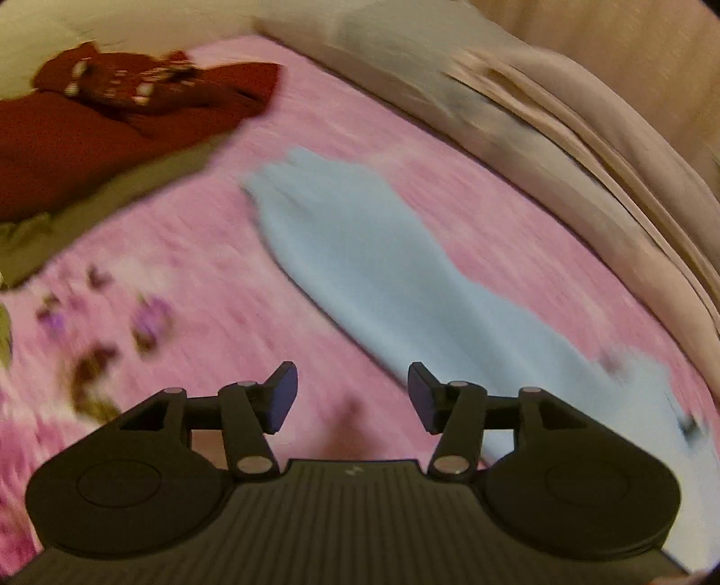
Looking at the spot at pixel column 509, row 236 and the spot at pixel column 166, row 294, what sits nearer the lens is the spot at pixel column 166, row 294.
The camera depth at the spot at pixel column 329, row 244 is 11.7 in.
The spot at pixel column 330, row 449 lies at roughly 8.0 in from the camera.
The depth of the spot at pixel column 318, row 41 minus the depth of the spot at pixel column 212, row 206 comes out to 7.2 in.
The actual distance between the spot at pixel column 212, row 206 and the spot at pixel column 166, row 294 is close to 4.0 in.
